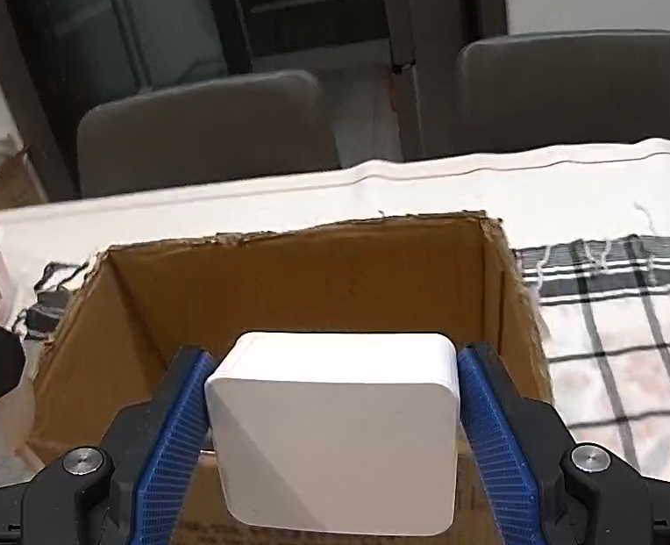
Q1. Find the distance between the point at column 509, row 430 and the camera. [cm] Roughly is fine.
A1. Somewhere near 9 centimetres.

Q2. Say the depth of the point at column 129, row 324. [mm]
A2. The point at column 129, row 324 sits about 328 millimetres away.

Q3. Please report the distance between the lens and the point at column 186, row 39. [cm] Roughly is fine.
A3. Looks like 145 centimetres.

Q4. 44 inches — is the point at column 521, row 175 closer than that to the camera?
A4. Yes.

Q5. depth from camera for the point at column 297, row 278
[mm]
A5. It's roughly 308 millimetres from the lens.

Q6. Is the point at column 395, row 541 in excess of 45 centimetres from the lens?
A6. No.

